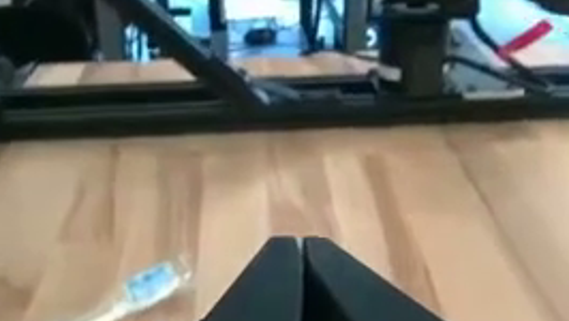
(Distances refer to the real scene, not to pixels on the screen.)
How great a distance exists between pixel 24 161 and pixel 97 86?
11.0 cm

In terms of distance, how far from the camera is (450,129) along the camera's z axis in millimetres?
554

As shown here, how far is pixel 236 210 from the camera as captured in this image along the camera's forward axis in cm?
45.3

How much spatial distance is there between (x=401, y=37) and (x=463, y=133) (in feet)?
0.293

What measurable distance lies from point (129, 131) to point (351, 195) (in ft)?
0.633

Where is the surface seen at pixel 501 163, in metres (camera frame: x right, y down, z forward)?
(0.153, 0.002, 0.505)

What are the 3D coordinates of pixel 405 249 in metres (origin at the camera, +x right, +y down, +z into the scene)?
(0.070, 0.052, 0.414)

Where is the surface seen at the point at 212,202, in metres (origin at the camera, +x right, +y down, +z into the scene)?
(-0.048, 0.027, 0.461)

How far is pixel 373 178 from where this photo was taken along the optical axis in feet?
1.601

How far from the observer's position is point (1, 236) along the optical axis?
0.426m

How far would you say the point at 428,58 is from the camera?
0.556 meters

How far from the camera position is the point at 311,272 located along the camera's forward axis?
0.092 metres

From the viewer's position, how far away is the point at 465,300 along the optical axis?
373 millimetres

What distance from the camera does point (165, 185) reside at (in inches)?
18.97

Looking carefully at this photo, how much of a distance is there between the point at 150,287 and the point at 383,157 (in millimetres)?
218

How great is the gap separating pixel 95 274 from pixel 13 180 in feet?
0.456

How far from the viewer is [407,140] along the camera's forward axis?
0.537 metres
